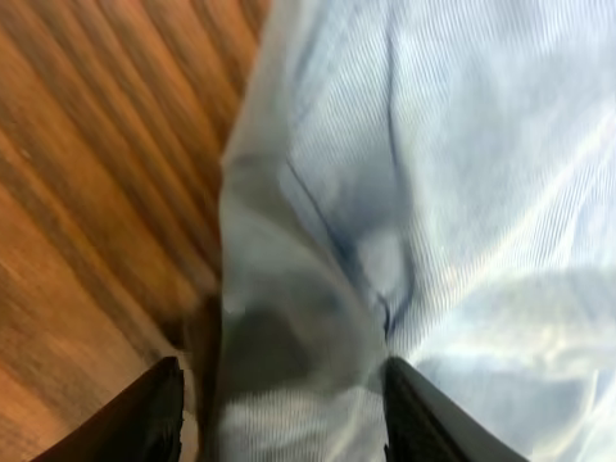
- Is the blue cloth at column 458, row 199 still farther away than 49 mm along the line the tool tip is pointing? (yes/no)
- No.
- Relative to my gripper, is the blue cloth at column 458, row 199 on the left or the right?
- Right.
